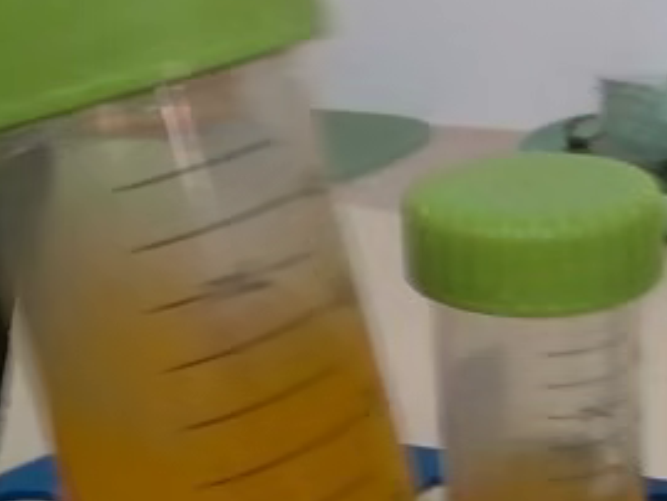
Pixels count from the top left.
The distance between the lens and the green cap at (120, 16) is 7.3 centimeters.
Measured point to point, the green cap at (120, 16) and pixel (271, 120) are 1.6 centimeters apart.
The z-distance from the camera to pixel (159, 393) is 8.4 centimeters.
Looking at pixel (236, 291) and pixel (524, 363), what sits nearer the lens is pixel (236, 291).
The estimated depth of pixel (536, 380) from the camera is 12.9 centimeters.
